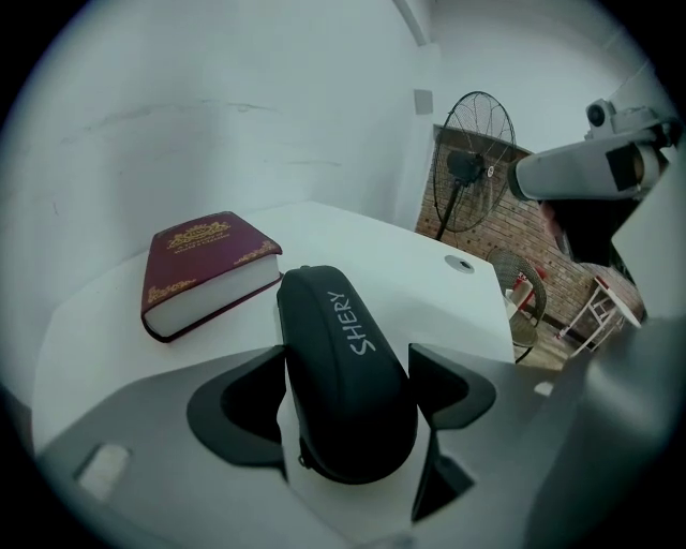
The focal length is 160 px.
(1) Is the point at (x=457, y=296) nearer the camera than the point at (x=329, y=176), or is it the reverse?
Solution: the point at (x=457, y=296)
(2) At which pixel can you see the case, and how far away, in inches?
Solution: (x=344, y=365), 3.6 inches
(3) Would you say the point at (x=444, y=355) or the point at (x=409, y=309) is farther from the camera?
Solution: the point at (x=409, y=309)
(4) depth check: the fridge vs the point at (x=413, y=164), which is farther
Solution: not in this picture
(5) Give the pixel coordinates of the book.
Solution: (x=209, y=268)
